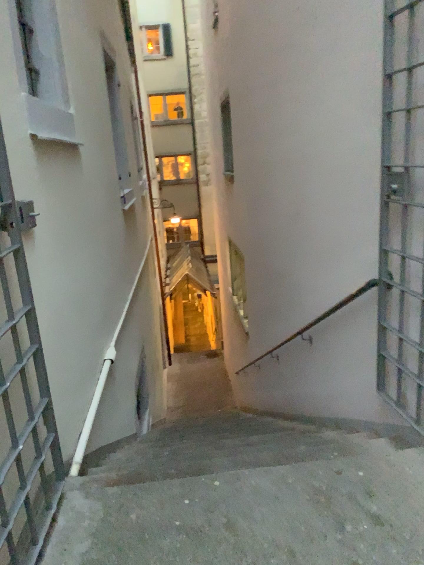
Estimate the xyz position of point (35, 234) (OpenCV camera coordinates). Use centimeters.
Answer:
(-78, -19, 205)

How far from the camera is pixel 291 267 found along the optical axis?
4.20 metres

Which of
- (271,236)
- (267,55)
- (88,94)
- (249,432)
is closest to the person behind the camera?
(249,432)

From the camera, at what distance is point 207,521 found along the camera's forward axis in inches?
65.3

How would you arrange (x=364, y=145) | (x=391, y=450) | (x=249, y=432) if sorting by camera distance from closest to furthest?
(x=391, y=450) → (x=364, y=145) → (x=249, y=432)

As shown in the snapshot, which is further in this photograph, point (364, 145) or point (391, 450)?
point (364, 145)

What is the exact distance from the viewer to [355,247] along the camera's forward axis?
2.67m

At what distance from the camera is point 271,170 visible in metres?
4.40

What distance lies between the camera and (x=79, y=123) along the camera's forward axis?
330 centimetres

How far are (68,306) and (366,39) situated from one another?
6.66 feet

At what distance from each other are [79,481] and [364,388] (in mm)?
1694

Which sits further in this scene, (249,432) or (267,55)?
(267,55)

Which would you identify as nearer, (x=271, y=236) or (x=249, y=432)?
(x=249, y=432)

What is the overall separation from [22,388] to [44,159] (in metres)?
1.19

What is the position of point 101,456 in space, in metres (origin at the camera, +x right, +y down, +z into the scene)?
(-0.65, 1.07, 2.75)

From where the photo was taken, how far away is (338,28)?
259 centimetres

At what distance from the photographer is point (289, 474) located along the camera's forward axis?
185cm

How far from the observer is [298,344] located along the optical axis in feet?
14.0

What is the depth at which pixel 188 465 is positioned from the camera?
2.10 meters

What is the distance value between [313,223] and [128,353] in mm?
2140

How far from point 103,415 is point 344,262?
7.30ft

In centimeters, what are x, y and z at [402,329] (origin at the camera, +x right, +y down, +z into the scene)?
(89, 25, 217)

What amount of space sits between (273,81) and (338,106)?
148 centimetres
